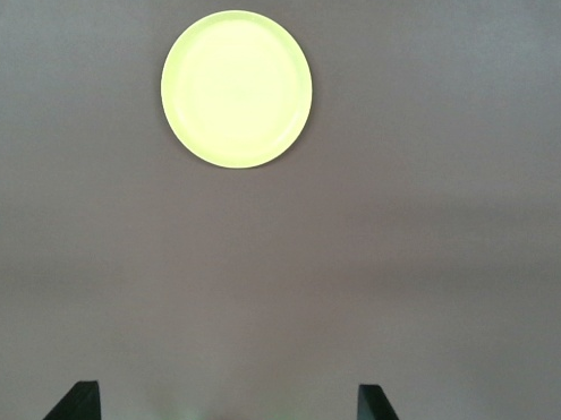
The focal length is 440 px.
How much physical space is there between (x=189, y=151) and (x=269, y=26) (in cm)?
18.1

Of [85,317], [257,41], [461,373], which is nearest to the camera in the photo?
[257,41]

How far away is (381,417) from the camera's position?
4.79 inches

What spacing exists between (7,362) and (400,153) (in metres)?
0.66

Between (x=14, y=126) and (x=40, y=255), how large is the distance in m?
0.18

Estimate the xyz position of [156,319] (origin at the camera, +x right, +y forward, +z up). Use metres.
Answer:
(-0.183, 0.634, -0.163)

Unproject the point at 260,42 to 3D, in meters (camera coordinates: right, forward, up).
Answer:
(-0.025, 0.542, 0.203)

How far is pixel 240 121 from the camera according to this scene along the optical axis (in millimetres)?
565

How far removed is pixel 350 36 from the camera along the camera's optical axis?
547 millimetres

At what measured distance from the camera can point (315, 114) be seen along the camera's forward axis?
0.57m

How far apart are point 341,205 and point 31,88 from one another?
1.403ft

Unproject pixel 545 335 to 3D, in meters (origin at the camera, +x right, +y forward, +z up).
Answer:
(0.398, 0.659, -0.189)

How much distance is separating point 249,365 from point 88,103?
1.427 ft

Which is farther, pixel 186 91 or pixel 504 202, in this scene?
pixel 504 202

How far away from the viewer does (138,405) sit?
672 millimetres

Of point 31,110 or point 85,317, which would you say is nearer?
point 31,110

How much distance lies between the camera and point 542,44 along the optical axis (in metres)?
0.56

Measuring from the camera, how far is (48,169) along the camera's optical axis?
0.57 m

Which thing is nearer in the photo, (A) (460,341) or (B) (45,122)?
(B) (45,122)

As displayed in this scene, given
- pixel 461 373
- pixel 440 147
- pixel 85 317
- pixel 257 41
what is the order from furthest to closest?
pixel 461 373, pixel 85 317, pixel 440 147, pixel 257 41

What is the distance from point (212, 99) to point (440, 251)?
373mm

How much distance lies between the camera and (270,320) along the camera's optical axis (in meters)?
0.64

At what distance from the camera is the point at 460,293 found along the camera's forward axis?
638 millimetres
